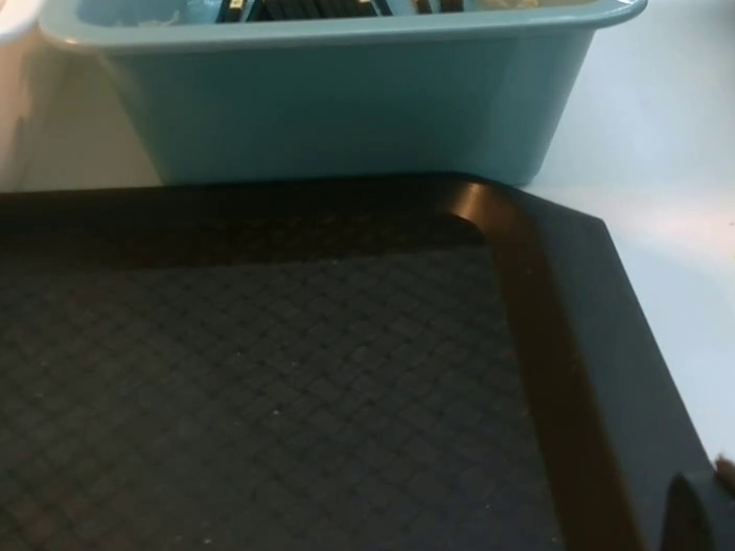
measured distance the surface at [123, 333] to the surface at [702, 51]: 15 in.
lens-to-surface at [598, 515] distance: 11 in.
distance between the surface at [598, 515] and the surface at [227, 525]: 4 in.
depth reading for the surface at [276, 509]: 12 in.
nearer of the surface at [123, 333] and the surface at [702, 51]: The surface at [123, 333].
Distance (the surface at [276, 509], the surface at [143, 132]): 7 in.
